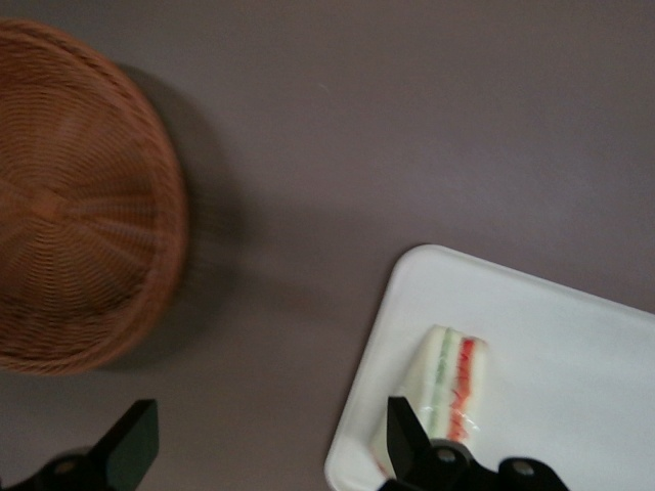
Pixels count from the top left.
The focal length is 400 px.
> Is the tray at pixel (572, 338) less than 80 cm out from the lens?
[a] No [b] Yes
b
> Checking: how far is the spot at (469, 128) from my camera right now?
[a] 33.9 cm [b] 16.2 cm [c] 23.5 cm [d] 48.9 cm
a
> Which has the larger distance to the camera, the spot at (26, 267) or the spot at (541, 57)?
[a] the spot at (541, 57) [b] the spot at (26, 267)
b
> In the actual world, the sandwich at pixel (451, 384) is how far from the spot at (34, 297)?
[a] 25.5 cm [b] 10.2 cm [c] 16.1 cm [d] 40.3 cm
d
